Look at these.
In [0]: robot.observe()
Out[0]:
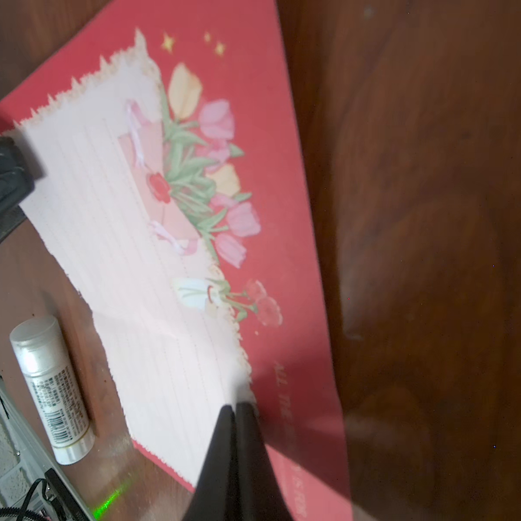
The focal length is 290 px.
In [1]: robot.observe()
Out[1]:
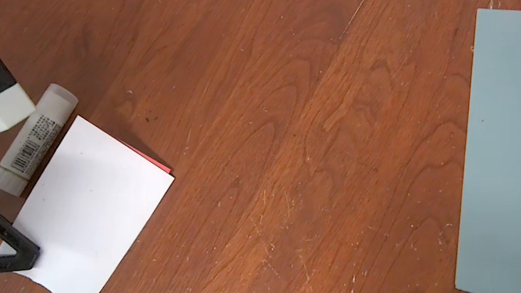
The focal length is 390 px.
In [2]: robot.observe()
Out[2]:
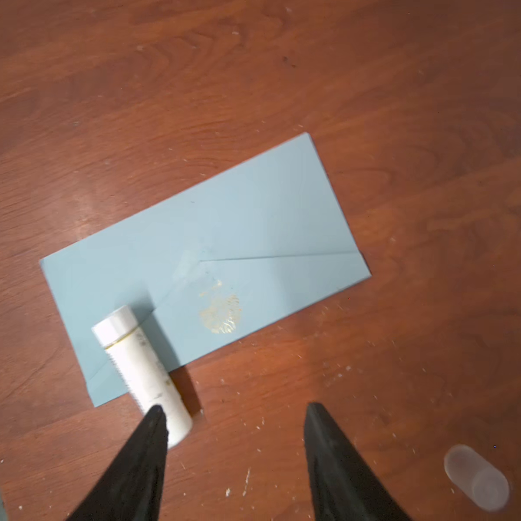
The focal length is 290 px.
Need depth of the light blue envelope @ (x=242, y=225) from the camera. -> 220 millimeters
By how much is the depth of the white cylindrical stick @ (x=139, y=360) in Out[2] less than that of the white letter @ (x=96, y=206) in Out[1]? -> 117 millimeters
